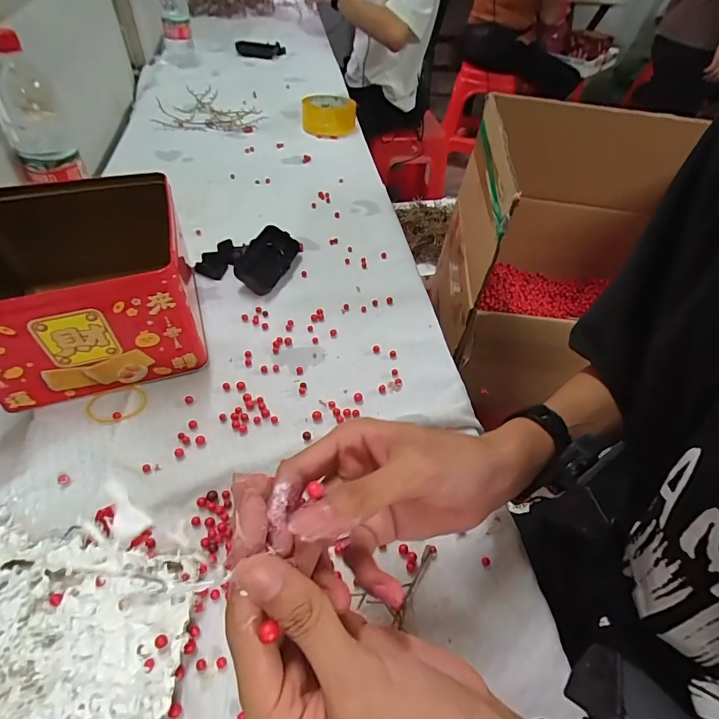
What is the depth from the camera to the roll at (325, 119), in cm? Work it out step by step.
Edges: (301, 116), (356, 116)
Real span parallel to the image plane ≈ 11.1 cm
Span in pixels = 356 − 301 = 55 px
Focal length ≈ 430 px
Depth = focal length × real span ÷ span in pixels = 430 × 11.1 ÷ 55 = 86.8 cm
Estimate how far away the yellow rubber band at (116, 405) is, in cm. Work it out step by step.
Edges: (86, 414), (148, 398)
Real span parallel to the image plane ≈ 5.9 cm
Span in pixels = √((148 − 86)² + (414 − 398)²) = 64 px
Depth = focal length × real span ÷ span in pixels = 430 × 5.9 ÷ 64 = 39.6 cm
